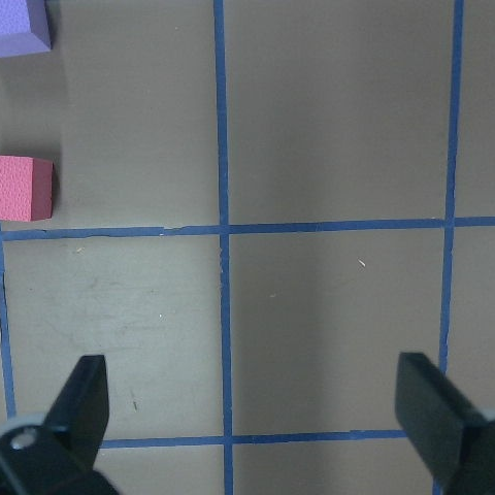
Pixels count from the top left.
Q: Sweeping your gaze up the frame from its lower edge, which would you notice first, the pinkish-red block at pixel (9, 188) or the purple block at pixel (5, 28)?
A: the pinkish-red block
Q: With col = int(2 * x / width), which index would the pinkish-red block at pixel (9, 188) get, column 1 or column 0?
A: column 0
